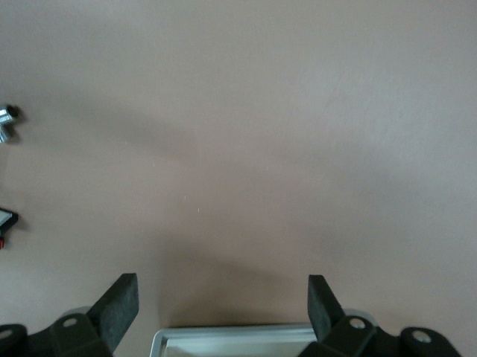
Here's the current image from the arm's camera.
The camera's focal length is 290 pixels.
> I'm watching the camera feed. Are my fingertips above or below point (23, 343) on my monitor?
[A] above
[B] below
[A]
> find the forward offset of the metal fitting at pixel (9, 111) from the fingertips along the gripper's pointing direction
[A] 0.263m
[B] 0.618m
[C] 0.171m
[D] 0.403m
[C]
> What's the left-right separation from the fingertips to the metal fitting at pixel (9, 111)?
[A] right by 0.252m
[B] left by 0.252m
[B]
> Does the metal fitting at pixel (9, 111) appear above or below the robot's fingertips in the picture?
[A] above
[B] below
[A]
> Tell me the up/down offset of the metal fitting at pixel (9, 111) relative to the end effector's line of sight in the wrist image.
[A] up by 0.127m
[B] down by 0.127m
[A]
